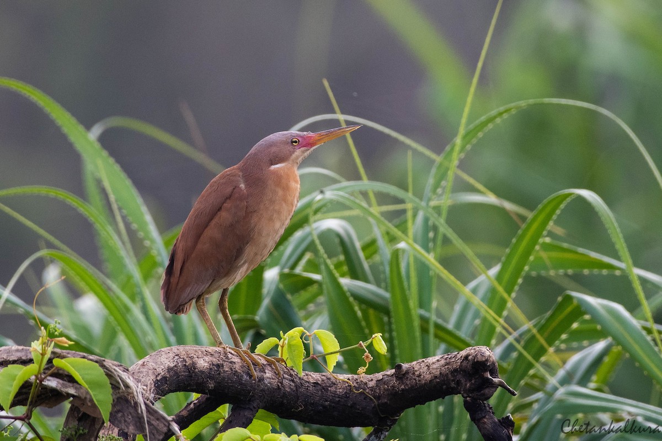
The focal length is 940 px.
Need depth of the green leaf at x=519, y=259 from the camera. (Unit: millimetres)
approx. 1085 mm
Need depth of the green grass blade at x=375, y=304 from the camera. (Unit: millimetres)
approx. 1118 mm
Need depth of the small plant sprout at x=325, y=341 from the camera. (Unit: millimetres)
approx. 806 mm
